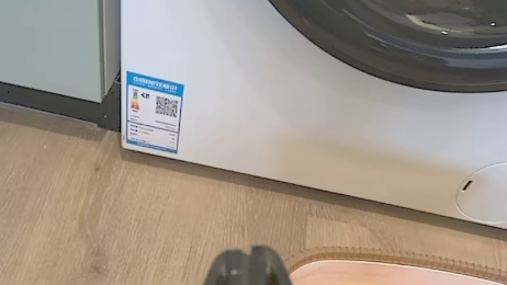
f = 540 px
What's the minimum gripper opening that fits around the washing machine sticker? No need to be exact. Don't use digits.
Seven centimetres
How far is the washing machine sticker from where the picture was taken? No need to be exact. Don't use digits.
Sixty-four centimetres
